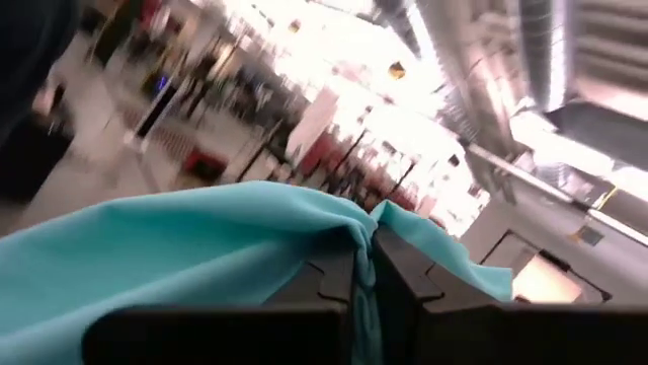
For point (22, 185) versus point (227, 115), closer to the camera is point (22, 185).
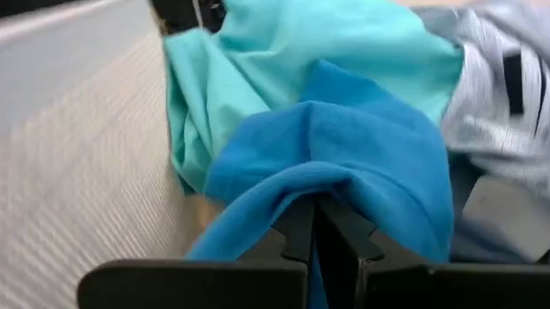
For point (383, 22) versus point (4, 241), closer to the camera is point (4, 241).
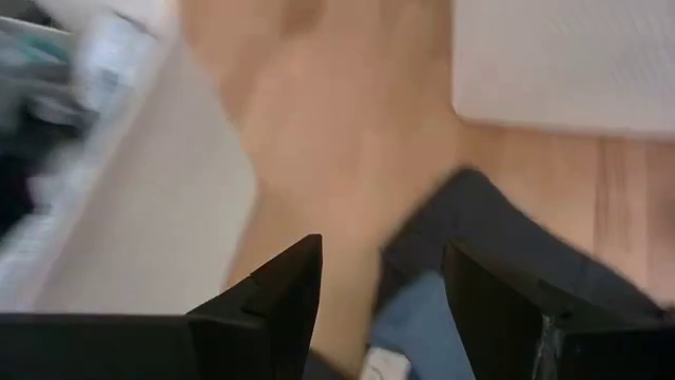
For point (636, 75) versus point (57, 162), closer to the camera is point (57, 162).
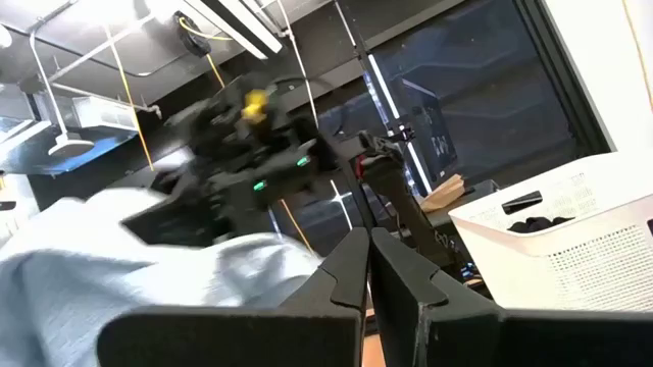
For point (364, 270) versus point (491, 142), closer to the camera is point (364, 270).
